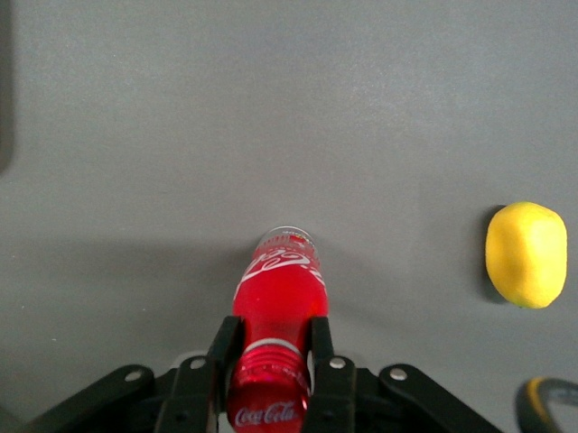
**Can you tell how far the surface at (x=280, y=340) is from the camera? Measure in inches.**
5.0 inches

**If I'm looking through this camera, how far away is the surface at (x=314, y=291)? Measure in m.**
0.166 metres

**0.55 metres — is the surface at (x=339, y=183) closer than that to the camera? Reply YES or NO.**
YES

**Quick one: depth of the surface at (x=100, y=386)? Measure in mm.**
98 millimetres

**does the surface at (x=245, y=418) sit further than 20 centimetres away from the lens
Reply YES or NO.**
NO

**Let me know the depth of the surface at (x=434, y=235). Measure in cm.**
28.9 centimetres

